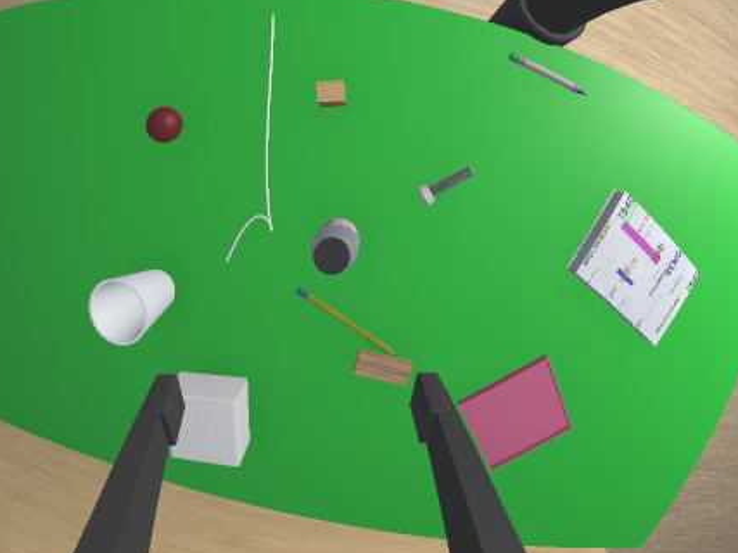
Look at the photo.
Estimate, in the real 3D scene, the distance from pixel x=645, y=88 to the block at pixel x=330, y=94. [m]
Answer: They're about 0.396 metres apart.
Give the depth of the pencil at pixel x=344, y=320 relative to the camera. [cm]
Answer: Around 49.5 centimetres.
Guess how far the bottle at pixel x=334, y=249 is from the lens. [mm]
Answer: Roughly 351 millimetres from the viewpoint.
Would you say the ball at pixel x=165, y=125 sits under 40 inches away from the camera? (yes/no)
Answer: yes
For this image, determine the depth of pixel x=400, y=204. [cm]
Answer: 47.5 centimetres from the camera.
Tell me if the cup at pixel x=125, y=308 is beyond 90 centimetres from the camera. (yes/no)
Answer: no
